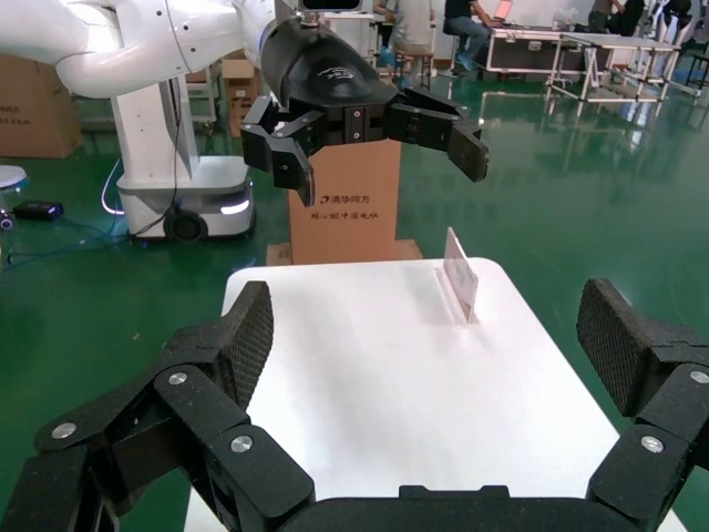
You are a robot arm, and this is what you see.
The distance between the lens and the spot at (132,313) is 1.85m.
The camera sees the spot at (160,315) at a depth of 1.82m.
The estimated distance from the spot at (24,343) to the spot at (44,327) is 0.08m.
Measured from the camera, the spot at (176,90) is 1.87m away.
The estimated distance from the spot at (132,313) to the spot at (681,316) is 2.06m.
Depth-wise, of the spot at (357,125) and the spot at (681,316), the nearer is the spot at (357,125).
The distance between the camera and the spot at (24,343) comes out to 1.75m.
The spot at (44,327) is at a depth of 1.81m.
